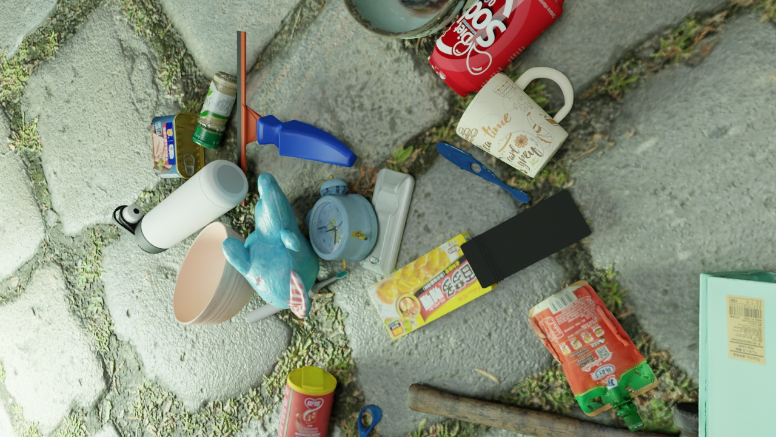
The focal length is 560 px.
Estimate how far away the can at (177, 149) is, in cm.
84.7
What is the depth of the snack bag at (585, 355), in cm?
58.3
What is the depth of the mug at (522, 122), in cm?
60.4
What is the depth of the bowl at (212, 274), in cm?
79.4
